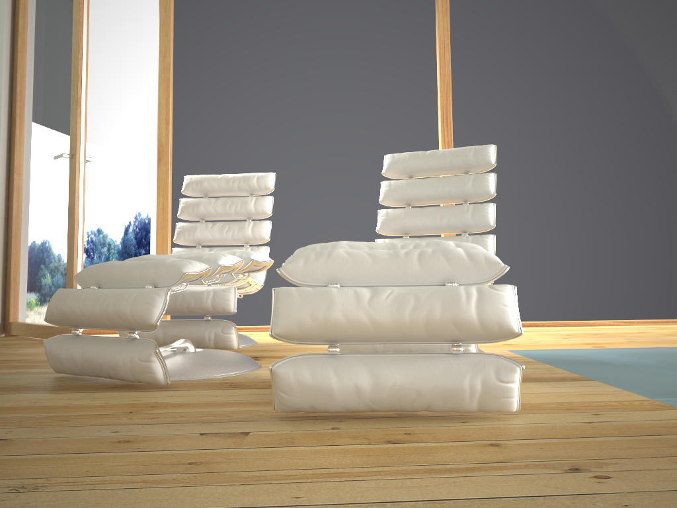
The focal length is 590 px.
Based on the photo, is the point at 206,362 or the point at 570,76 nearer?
the point at 206,362

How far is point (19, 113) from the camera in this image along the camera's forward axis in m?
3.73

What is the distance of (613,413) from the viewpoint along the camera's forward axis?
1.36 meters

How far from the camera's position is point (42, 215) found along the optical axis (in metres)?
3.41

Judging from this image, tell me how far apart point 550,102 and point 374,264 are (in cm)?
310

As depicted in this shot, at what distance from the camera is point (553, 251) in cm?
396

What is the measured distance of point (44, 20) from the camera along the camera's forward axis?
3.54m

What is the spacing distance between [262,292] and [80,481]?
2895mm

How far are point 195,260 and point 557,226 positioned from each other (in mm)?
2840

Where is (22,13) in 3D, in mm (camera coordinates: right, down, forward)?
(-2036, -1437, 3780)

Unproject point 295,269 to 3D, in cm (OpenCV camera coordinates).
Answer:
(-11, 8, 144)

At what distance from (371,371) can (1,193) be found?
3.26 m

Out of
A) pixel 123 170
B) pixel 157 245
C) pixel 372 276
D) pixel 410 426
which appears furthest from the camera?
pixel 123 170

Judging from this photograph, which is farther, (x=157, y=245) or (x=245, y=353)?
(x=157, y=245)

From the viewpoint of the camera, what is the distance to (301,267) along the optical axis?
1.44 metres

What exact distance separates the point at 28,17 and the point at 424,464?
388 centimetres

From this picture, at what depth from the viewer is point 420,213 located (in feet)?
9.09

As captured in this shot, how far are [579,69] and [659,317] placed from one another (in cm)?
178

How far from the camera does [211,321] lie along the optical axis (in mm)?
2665

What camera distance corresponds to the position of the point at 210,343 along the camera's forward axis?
8.60 ft

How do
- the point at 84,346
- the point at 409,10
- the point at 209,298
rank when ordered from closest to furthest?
the point at 84,346, the point at 209,298, the point at 409,10

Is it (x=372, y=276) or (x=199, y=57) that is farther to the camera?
(x=199, y=57)

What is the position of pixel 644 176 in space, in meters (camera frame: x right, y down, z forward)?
(2.11, -0.41, 4.04)
